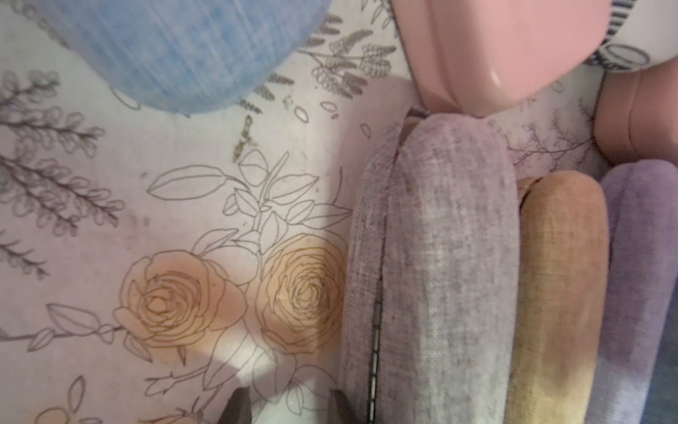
Depth difference? the spot at <573, 22> vs. the spot at <137, 255>.
It's 0.037 m deeper.
